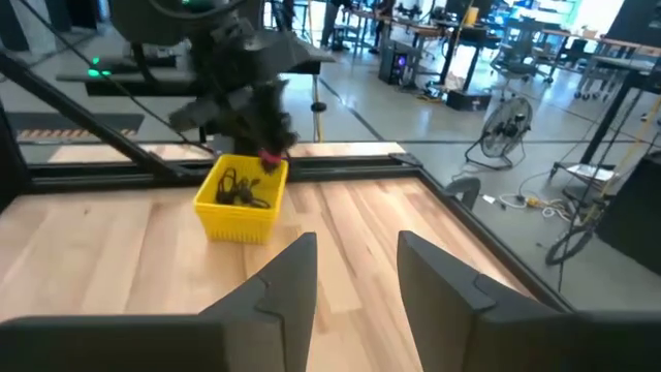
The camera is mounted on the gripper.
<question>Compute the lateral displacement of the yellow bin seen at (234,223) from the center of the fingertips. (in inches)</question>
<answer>5.6 inches left</answer>
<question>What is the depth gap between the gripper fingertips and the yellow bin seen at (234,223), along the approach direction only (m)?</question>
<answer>about 0.321 meters</answer>
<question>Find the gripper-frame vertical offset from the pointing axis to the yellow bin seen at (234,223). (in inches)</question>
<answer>6.1 inches down</answer>
